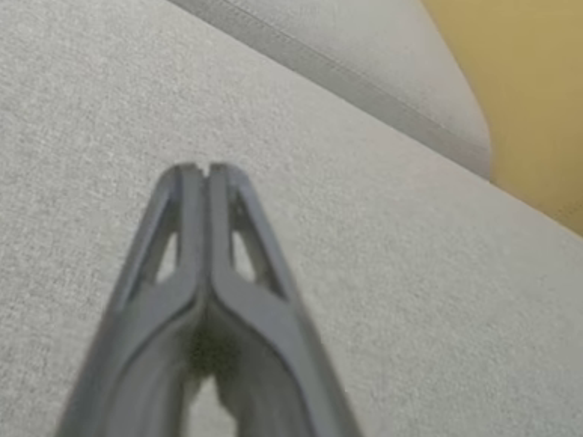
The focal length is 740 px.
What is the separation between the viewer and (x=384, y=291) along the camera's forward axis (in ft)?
1.20

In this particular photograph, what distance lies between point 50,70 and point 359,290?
6.81 inches

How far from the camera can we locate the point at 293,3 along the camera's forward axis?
70.6 cm

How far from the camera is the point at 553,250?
563 mm

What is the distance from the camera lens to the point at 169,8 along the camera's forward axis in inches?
18.75

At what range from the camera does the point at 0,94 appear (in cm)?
28.6

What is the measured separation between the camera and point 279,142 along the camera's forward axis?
0.41 metres

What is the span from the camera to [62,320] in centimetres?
23.7

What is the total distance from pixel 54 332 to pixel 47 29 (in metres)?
0.17

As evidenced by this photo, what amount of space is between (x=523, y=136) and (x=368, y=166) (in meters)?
0.49

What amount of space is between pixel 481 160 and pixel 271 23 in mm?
304

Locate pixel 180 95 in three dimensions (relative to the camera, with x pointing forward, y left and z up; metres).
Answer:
(0.372, 0.057, 0.063)

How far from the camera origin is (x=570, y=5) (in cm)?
91.9

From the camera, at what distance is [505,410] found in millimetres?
362

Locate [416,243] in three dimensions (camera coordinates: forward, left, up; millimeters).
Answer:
(419, -67, -13)

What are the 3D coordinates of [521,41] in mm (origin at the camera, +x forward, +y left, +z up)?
(957, -292, 227)
